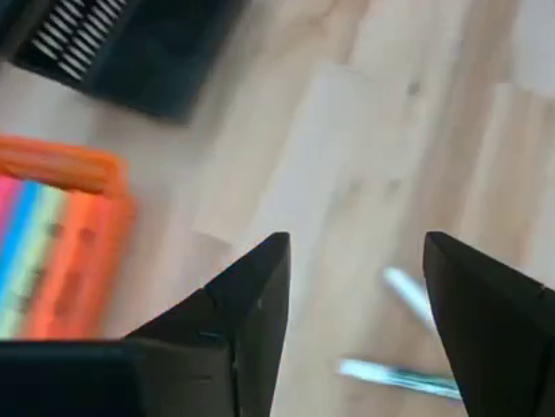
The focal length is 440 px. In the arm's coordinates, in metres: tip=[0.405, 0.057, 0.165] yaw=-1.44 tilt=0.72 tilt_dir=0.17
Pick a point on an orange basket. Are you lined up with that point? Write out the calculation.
Orange basket: at (11, 236)
Going straight down, the gripper lands at: (350, 310)
Error right in the image ≈ -0.203 m
Error up in the image ≈ 0.041 m
Image right, in the arm's axes = (cos(yaw), sin(yaw)) = (cos(-1.44), sin(-1.44)) = (0.130, -0.991)
Image up, in the arm's axes = (-sin(yaw), cos(yaw)) = (0.991, 0.130)
Move = error right × image right + error up × image up = -0.203 × (0.130, -0.991) + 0.041 × (0.991, 0.130) = (0.014, 0.207) m
New position = tip + move = (0.405, 0.057) + (0.014, 0.207) = (0.419, 0.264) m
Distance to move = √(0.014² + 0.207²) = 0.207 m
Lined up (within 0.02 m)? 0.207 ≥ 0.02, so no
